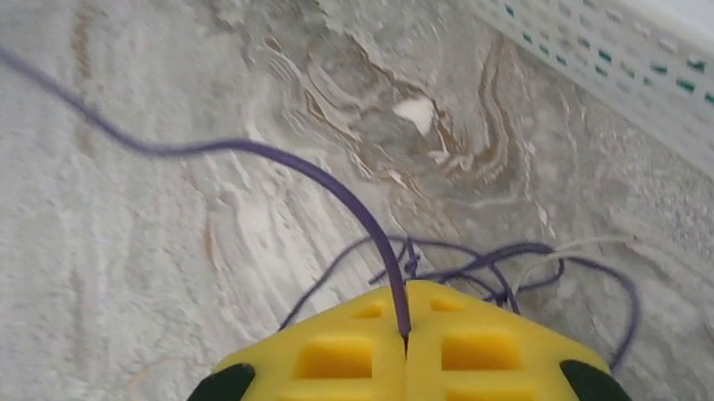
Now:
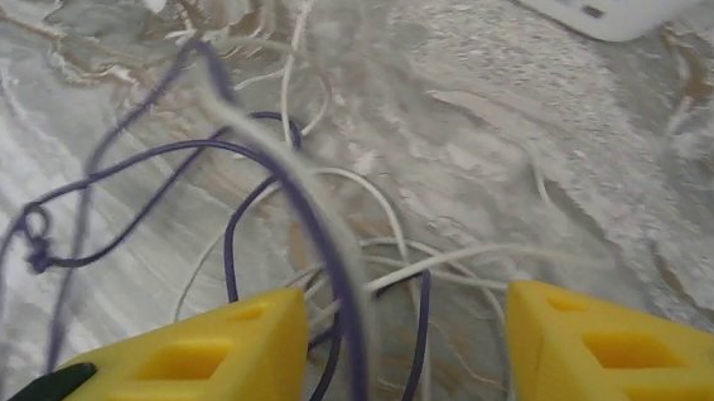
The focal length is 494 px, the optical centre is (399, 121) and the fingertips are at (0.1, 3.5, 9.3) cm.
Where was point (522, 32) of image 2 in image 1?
[712, 204]
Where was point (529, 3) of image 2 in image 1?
out of view
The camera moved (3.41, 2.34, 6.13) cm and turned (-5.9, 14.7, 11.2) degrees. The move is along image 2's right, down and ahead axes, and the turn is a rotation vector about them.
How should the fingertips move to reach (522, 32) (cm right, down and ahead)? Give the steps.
Same point in image 1: (712, 204)
Lens distortion: small
With the camera's turn undone = (712, 204) rotated by (5.9, -14.7, -11.2) degrees = (560, 103)
Disparity in y = 103 - 32 = 71 px
Pixels from centre = 103 - 121 = -18 px
Depth = (focal length * move down - pixels from centre * move ahead) / disparity = (494 * 2.34 - (-18) * 6.13) / 71 = (1155.96 - (-110.34)) / 71 = 1266.3 / 71 = 17.8 cm
Right of the camera = (x - centre x) * depth / focal length = (522 - 399) * 17.8 / 494 = 4.4 cm
Down from the camera = (y - centre y) * depth / focal length = (32 - 121) * 17.8 / 494 = -3.2 cm
Offset = (right, down, depth) - fingertips = (4.4, -3.2, 17.8) - (0.1, 3.5, 9.3) = (4.3, -6.7, 8.5) cm
Would the fingertips close on that exact spot? no
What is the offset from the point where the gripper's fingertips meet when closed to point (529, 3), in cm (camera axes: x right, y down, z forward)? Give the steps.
Same point in image 1: out of view, so can't triangulate
Depth ≈ 17.0 cm
Right of the camera = (x - centre x) * depth / focal length = (529 - 399) * 17.0 / 494 = 4.5 cm
Down from the camera = (y - centre y) * depth / focal length = (3 - 121) * 17.0 / 494 = -4.1 cm
Offset = (right, down, depth) - fingertips = (4.5, -4.1, 17.0) - (0.1, 3.5, 9.3) = (4.4, -7.6, 7.7) cm
Would the fingertips close on that exact spot? no
